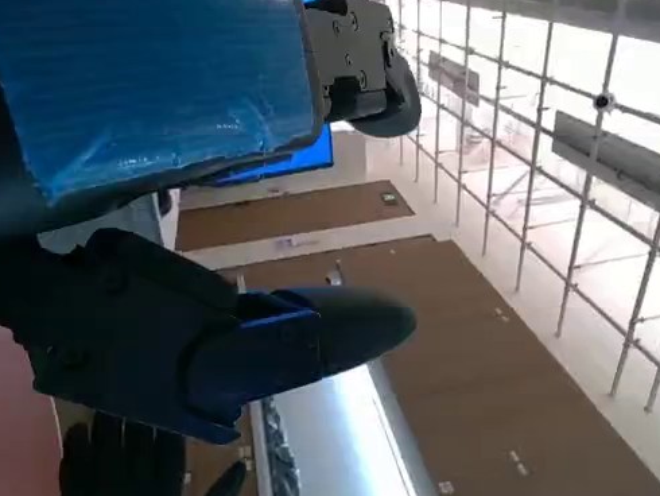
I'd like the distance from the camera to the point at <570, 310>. 3.34 m.
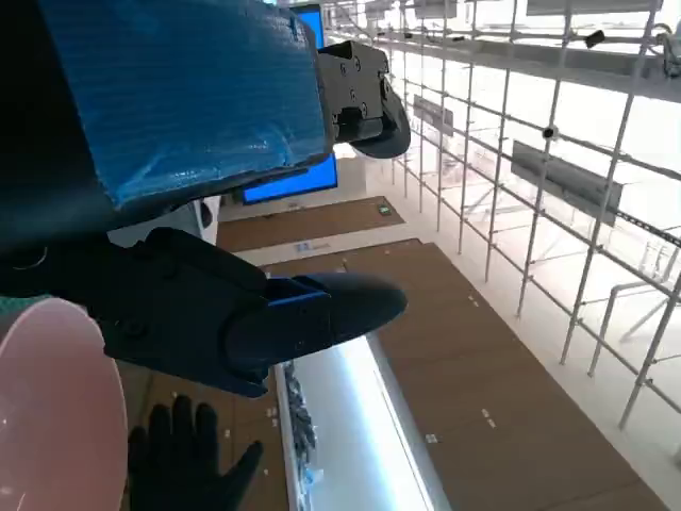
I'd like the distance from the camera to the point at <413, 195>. 5.08 m.
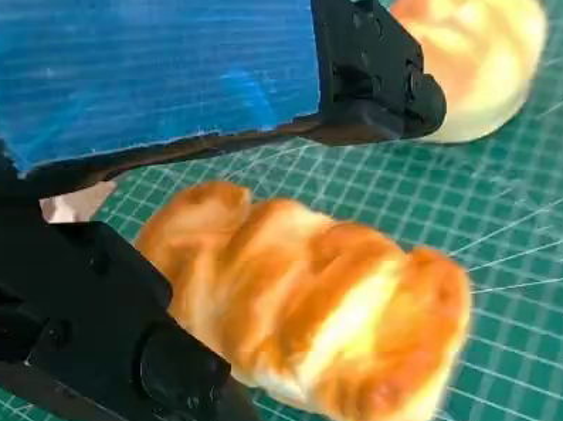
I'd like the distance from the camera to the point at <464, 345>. 0.18 m.
